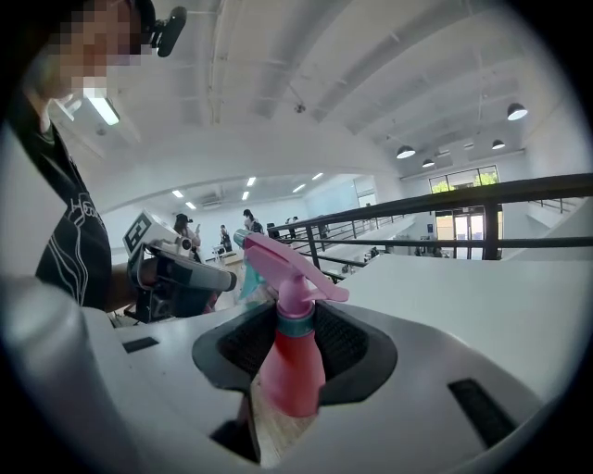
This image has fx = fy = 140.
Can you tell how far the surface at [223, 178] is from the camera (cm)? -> 270.9 cm
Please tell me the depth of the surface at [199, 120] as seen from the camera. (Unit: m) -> 2.080 m
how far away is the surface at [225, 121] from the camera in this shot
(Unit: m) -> 2.413 m
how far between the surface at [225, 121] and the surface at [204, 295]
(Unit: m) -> 3.726 m
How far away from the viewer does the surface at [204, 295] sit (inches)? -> 6.7 in
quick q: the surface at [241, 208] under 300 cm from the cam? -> no
